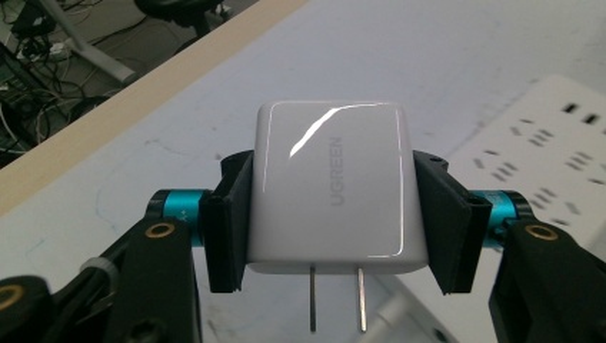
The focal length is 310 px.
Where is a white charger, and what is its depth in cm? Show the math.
Location: (338, 222)
Edge pixels: (250, 216), (420, 216)
Size in pixels = 420 − 250 = 170 px
True size ≈ 4.9 cm
Depth = focal length × true size ÷ size in pixels = 310 × 4.9 ÷ 170 = 8.9 cm
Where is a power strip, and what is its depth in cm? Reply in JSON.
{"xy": [535, 155], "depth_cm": 20.4}
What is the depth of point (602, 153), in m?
0.201
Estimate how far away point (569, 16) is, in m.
0.330
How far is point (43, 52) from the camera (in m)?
1.437
